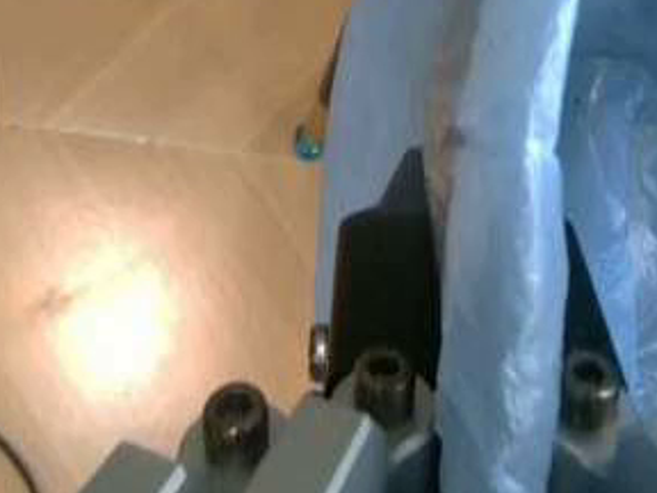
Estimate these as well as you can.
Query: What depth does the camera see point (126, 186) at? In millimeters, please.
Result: 798
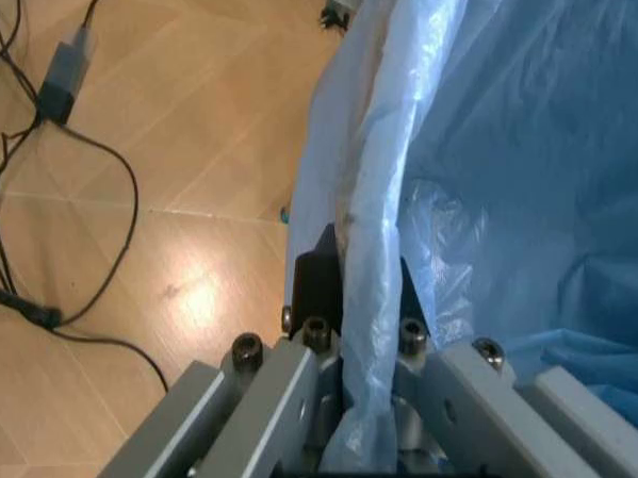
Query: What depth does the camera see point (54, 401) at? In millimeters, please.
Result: 665
